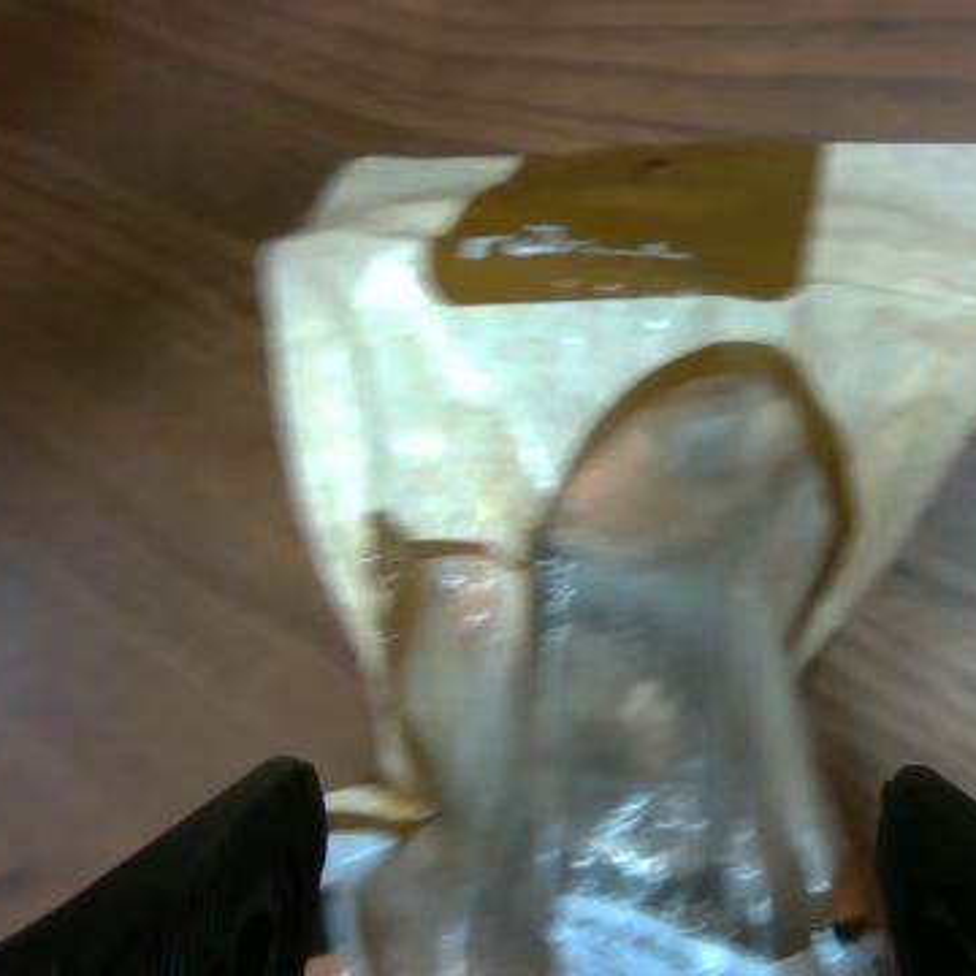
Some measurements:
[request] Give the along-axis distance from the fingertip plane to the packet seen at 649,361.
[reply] Looks like 7.6 cm.
